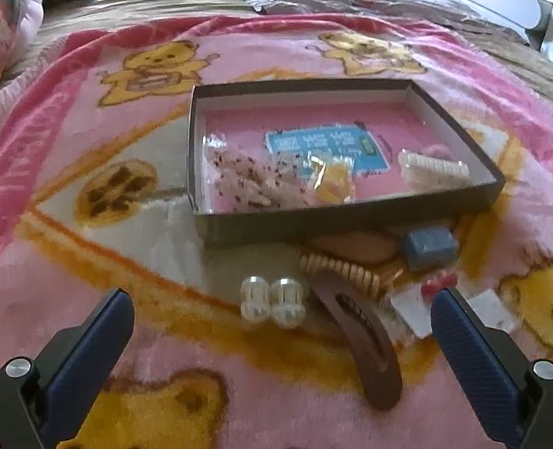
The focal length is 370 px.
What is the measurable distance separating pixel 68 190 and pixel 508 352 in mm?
400

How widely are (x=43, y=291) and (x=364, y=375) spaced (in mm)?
256

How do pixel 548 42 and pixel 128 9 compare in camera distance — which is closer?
pixel 128 9

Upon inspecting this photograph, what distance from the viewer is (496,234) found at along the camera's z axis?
0.318 metres

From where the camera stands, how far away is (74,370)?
0.248 feet

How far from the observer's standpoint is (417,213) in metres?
0.316

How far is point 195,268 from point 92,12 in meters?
1.012

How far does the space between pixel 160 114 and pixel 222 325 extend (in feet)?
1.007

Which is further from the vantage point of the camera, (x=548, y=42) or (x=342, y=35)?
(x=548, y=42)

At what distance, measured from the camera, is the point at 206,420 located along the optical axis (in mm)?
197

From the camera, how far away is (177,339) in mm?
240

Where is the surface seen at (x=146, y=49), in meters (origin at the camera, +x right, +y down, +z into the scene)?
(-0.245, -0.323, 0.599)

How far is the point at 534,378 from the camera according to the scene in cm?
6.3

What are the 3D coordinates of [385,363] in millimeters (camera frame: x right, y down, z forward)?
(68, 88, 211)

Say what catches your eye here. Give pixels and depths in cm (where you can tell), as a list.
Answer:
- pink blanket (222,408): 20.3 cm
- yellow packet (331,178): 32.7 cm
- white ribbed clip (435,169): 31.9 cm
- shallow dark box (311,227): 30.0 cm
- brown hair clip (367,352): 21.4 cm
- wooden bead bracelet (348,270)

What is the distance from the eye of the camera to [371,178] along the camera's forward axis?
36.3cm

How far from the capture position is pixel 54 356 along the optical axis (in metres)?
0.075
